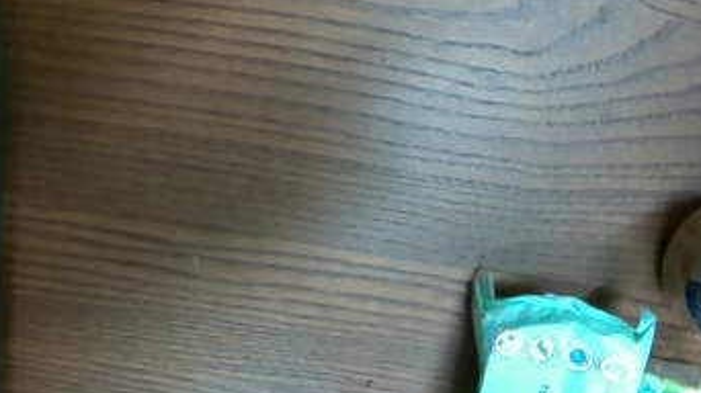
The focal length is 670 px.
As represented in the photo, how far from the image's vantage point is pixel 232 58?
0.277m

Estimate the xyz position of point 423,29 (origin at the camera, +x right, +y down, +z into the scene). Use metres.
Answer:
(0.030, -0.069, 0.279)

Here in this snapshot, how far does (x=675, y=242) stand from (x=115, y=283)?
250 millimetres

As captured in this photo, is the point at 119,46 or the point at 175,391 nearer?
the point at 119,46

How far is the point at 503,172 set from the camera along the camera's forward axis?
294mm

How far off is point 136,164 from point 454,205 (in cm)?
13.8

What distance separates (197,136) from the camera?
28.2 cm

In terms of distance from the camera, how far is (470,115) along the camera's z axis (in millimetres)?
288

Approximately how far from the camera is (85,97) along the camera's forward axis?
276 millimetres

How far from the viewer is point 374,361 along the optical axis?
1.012 ft

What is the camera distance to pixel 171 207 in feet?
0.945

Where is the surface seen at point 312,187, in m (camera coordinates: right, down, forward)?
(-0.017, -0.004, 0.290)

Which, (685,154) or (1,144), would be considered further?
(685,154)

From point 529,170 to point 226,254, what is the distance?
0.454 ft

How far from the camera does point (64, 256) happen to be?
0.950 ft

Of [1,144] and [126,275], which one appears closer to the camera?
[1,144]

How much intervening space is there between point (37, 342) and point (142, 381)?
5.0 centimetres

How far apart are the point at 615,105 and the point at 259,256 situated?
168mm

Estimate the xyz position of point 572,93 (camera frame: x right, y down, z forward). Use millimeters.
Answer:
(95, -44, 288)

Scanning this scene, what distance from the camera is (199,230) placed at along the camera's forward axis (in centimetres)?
29.1

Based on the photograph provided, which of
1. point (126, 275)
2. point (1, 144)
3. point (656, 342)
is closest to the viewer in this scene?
point (1, 144)

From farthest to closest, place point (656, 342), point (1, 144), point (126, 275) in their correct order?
point (656, 342), point (126, 275), point (1, 144)

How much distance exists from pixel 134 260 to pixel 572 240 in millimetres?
197
